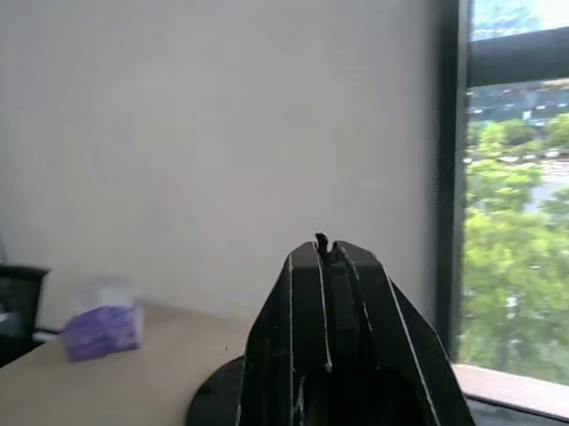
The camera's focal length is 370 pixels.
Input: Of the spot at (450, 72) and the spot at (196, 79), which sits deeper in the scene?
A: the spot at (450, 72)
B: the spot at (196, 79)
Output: B: the spot at (196, 79)
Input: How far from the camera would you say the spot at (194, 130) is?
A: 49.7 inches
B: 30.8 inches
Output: B: 30.8 inches
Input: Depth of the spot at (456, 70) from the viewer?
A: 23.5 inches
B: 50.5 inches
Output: A: 23.5 inches
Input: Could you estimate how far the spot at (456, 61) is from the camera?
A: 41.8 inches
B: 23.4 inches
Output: B: 23.4 inches
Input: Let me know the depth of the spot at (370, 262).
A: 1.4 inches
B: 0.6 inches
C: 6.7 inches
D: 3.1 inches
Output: D: 3.1 inches
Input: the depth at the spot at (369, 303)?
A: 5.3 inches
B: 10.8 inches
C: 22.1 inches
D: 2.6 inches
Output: D: 2.6 inches
